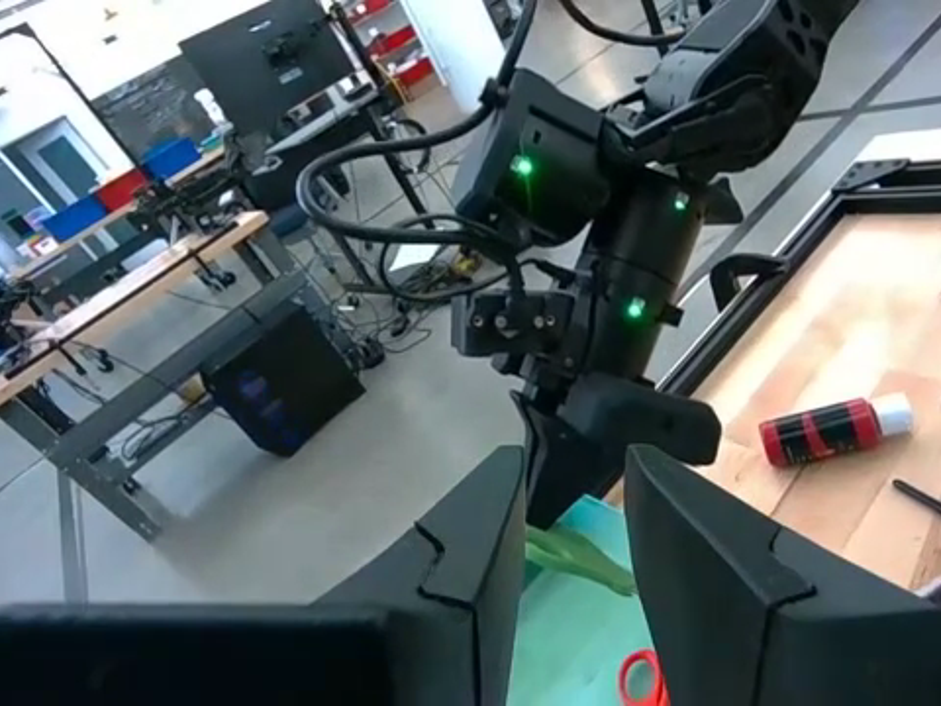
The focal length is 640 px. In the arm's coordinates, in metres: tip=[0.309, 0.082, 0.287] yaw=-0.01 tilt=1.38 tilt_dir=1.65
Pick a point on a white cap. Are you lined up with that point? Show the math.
White cap: at (894, 412)
Where the gripper would land if it went straight down: below the image
Gap right in the image ≈ 0.144 m
Gap up in the image ≈ 0.264 m
Image right, in the arm's axes = (cos(yaw), sin(yaw)) = (cos(-0.01), sin(-0.01)) = (1.000, -0.010)
Image up, in the arm's axes = (-sin(yaw), cos(yaw)) = (0.010, 1.000)
Move = gap right × image right + gap up × image up = 0.144 × (1.000, -0.010) + 0.264 × (0.010, 1.000) = (0.147, 0.263) m
Goal = tip + move = (0.309, 0.082) + (0.147, 0.263) = (0.456, 0.345) m
Length of the move = √(0.147² + 0.263²) = 0.301 m
Lined up (within 0.02 m)? 0.301 ≥ 0.02, so no
